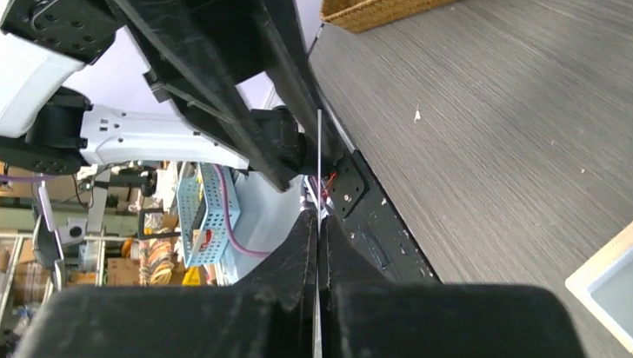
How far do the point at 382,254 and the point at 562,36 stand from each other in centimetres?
30.2

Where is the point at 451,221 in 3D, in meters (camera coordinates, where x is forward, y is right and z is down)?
(0.393, 0.143, 0.045)

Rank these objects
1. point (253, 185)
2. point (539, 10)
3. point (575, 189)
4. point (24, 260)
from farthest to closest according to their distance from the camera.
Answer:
point (24, 260) → point (253, 185) → point (539, 10) → point (575, 189)

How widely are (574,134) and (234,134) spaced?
0.917 feet

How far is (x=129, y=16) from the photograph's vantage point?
14.1 cm

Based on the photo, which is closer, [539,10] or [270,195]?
[539,10]

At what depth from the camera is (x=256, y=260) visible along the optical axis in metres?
0.805

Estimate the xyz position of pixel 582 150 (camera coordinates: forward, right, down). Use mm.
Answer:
(292, 213, -23)

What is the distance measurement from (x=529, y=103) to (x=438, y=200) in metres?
0.134

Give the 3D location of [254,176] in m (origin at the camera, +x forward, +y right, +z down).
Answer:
(0.874, -0.143, -0.005)

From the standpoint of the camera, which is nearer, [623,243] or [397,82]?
[623,243]

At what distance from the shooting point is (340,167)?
0.566 metres

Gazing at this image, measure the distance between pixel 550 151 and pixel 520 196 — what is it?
47mm

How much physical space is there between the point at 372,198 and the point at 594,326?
11.02 inches

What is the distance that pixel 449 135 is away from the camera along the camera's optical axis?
40.8cm

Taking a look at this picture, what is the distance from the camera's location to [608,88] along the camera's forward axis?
280 millimetres

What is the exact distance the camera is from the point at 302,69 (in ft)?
0.522

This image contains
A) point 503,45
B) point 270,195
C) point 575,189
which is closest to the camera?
point 575,189

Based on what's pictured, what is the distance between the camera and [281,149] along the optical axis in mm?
494

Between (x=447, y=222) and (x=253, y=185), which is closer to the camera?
(x=447, y=222)

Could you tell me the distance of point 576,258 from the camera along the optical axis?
0.287 metres

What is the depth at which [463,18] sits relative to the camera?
408mm

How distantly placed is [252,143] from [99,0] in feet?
0.548
